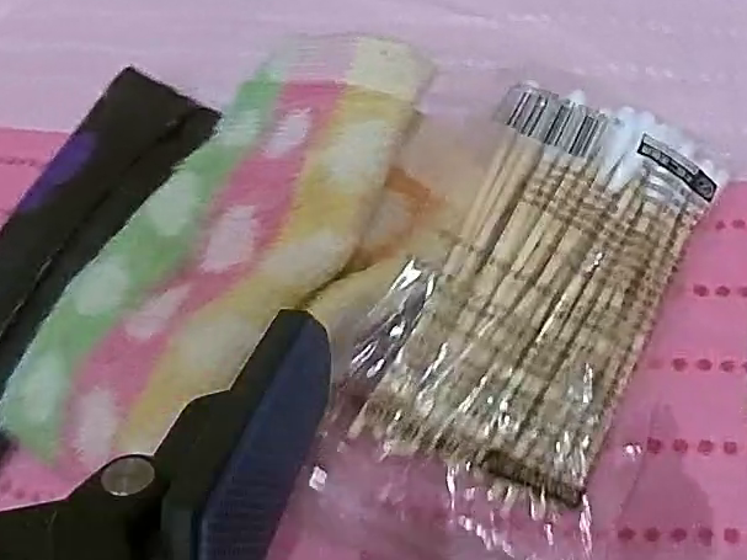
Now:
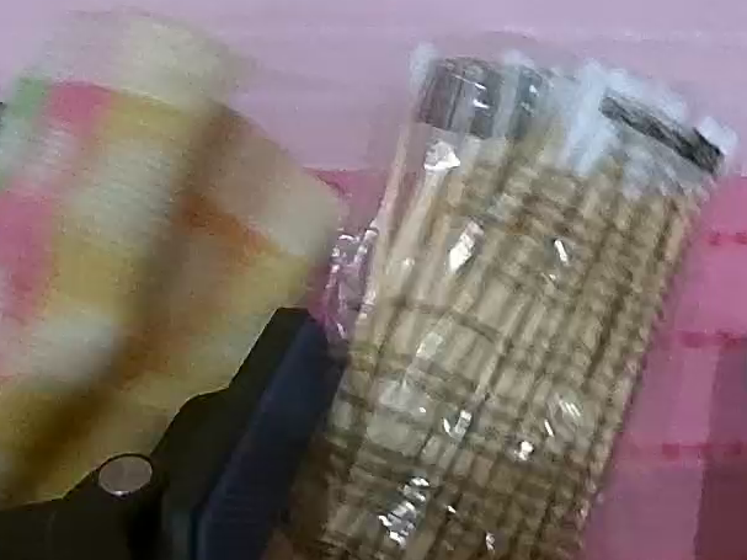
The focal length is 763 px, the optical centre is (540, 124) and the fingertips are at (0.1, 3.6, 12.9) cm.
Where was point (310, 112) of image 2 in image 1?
[451, 122]
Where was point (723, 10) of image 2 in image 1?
out of view
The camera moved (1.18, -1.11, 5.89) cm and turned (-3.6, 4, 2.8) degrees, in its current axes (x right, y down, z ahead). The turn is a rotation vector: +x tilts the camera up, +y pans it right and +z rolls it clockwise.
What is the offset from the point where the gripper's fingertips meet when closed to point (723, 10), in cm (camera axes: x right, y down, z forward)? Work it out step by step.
Same point in image 1: out of view, so can't triangulate
Depth by eye ≈ 18.7 cm
Right of the camera ≈ 4.6 cm
Down from the camera ≈ -2.9 cm
From the fingertips = (right, down, depth) − fingertips = (4.6, -2.9, 18.7) − (0.1, 3.6, 12.9) = (4.5, -6.5, 5.8) cm
Is that point where the fingertips would close? no
